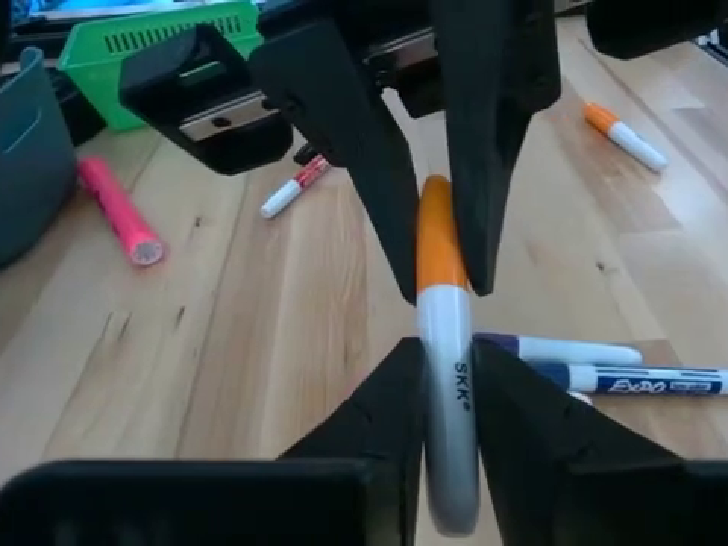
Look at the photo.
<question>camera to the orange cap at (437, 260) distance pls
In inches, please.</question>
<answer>About 4.5 in.</answer>
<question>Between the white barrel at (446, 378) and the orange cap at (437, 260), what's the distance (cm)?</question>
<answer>About 3.0 cm.</answer>
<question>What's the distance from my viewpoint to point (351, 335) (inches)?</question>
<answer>About 9.1 in.</answer>
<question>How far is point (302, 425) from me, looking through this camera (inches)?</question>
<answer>About 7.9 in.</answer>
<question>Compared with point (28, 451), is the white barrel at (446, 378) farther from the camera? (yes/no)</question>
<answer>No.</answer>
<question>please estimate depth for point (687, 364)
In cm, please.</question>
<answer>About 19.8 cm.</answer>
